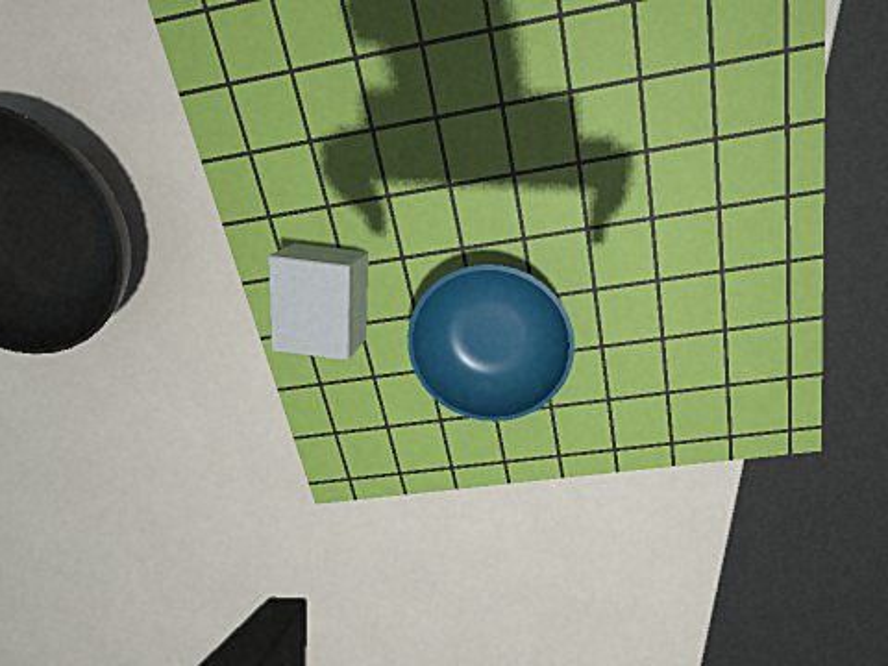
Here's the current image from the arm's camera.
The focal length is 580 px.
Q1. Describe the move, relative to the hand, that would put the fingertips at the block at (319, 300).
A1. 119 millimetres left, 71 millimetres up and 227 millimetres forward, gripper frame.

Q2. Does the direction the gripper faces take it within 26 millimetres of the spot at pixel (520, 332)? Write 1 for yes and 0 for no.
A2. 0

Q3. Along the gripper frame's vertical axis, how far is the bowl at (12, 228) from where the gripper points?
A3. A correction of 117 millimetres up.

Q4. Looking at the gripper, is the bowl at (12, 228) off to its left or its right?
A4. Left, no doubt.

Q5. Compute the lateral displacement of the bowl at (491, 343) from the center of the fingertips.
A5. For the bowl at (491, 343): 23 millimetres left.

Q6. Left or right of the gripper: the spot at pixel (119, 198)?
A6. Left for the spot at pixel (119, 198).

Q7. Say whether the arm needs to shift left or right to align with the spot at pixel (372, 604).
A7. That's left.

Q8. Measured only along the gripper's pointing direction, how far away from the fingertips is the spot at pixel (372, 604)?
A8. 351 millimetres from the fingertips.

